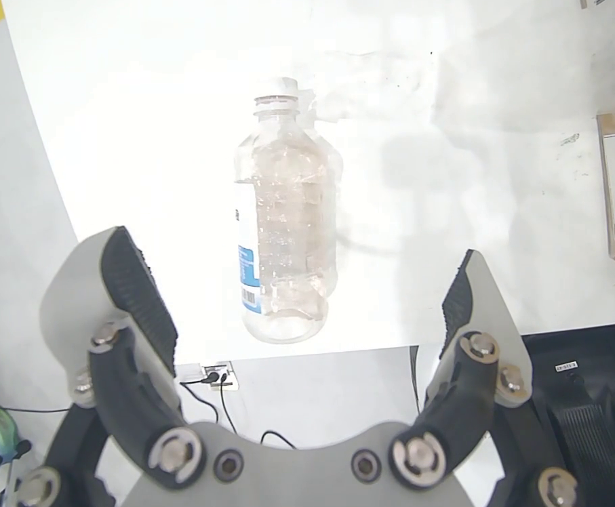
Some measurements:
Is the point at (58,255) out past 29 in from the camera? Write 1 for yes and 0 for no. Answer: 1
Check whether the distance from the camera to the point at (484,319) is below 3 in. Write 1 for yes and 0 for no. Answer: 0
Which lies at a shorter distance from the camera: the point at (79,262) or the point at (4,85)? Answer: The point at (79,262).
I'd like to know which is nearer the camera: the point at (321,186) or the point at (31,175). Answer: The point at (321,186).
